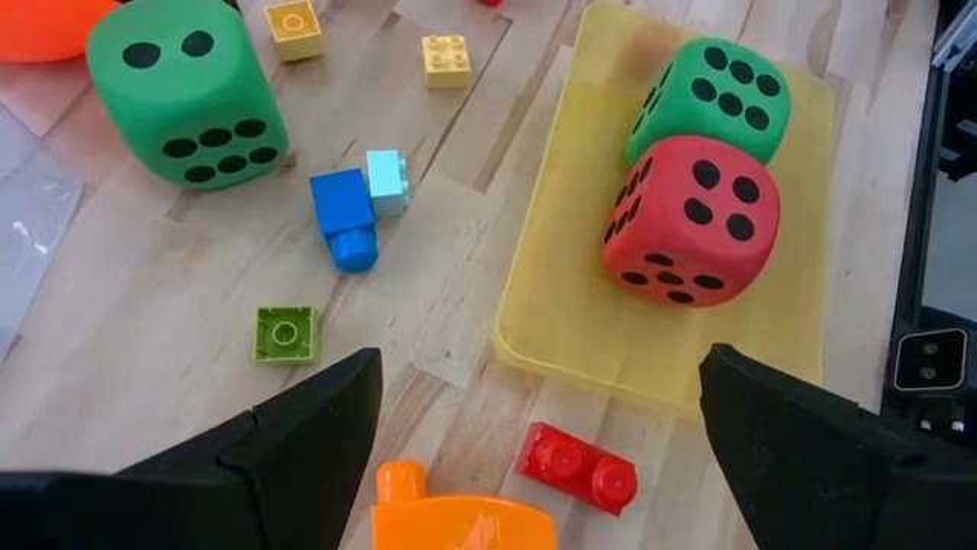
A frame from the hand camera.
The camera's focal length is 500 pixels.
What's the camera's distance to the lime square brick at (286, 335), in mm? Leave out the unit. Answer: 285
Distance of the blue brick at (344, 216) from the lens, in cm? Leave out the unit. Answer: 29.7
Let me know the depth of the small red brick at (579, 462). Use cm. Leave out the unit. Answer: 27.1
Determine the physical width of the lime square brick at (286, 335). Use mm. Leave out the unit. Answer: 34
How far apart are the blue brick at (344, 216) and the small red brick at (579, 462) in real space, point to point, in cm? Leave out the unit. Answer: 19.6
